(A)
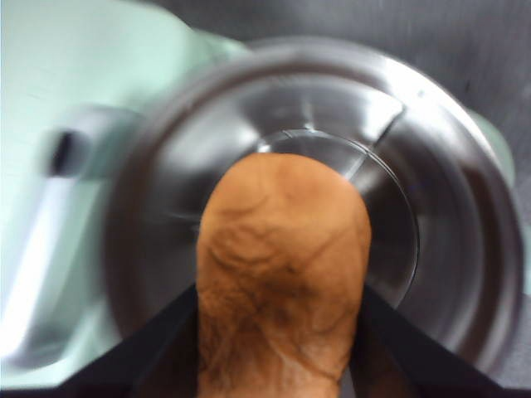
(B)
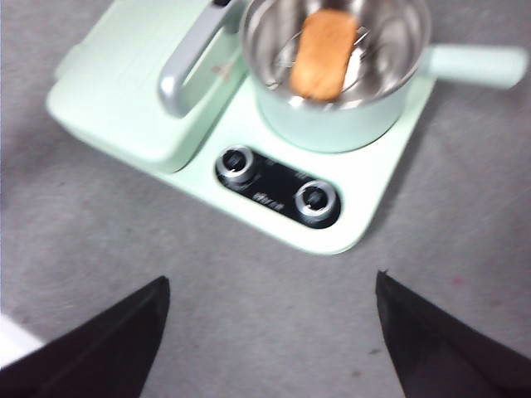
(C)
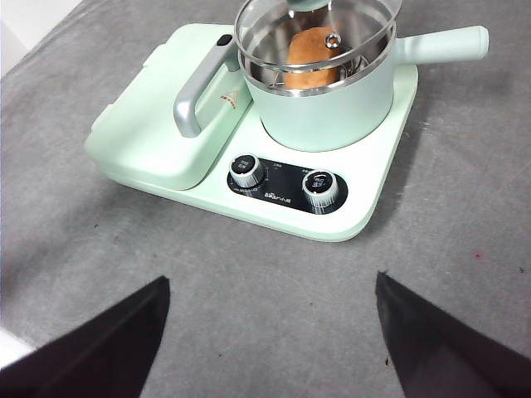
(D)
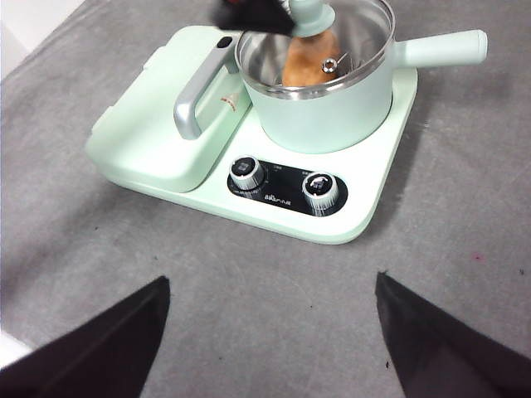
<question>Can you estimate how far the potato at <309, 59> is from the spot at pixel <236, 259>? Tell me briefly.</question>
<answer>Approximately 225mm.</answer>
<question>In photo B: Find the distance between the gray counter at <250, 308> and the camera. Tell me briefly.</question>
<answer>I'd estimate 381mm.</answer>
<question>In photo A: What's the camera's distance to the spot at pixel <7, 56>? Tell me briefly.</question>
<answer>It's roughly 224mm from the lens.</answer>
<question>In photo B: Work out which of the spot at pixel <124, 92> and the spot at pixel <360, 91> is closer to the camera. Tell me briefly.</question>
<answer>The spot at pixel <360, 91> is closer to the camera.</answer>
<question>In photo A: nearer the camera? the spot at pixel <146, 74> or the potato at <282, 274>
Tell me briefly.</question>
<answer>The potato at <282, 274>, it seems.</answer>
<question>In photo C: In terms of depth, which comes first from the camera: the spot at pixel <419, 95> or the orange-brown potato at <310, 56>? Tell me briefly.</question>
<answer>It looks like the orange-brown potato at <310, 56> is nearer.</answer>
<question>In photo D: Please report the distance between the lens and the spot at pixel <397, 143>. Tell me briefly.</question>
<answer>I'd estimate 396mm.</answer>
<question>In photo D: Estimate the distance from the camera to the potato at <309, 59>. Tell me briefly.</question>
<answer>I'd say 363mm.</answer>
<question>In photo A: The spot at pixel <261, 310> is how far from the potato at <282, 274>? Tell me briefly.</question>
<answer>The distance is about 10mm.</answer>
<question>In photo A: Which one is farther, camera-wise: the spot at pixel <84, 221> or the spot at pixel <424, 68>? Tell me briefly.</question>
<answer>The spot at pixel <424, 68>.</answer>
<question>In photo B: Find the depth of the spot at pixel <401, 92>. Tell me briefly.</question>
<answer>Maybe 311mm.</answer>
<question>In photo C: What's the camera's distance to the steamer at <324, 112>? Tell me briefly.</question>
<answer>355mm or so.</answer>
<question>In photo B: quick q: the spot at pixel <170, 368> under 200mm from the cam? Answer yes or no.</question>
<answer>no</answer>
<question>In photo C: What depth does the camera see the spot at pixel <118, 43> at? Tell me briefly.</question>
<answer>Estimated at 752mm.</answer>
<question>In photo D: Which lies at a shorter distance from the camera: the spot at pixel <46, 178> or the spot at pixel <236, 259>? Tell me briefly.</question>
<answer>It's the spot at pixel <236, 259>.</answer>
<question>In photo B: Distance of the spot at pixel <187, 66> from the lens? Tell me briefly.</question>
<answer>Its depth is about 340mm.</answer>
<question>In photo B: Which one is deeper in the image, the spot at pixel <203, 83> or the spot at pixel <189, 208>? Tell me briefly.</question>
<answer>The farther one is the spot at pixel <189, 208>.</answer>
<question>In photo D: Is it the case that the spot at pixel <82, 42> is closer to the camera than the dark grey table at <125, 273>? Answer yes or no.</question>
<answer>no</answer>
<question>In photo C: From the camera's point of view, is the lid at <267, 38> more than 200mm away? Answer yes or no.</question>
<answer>yes</answer>
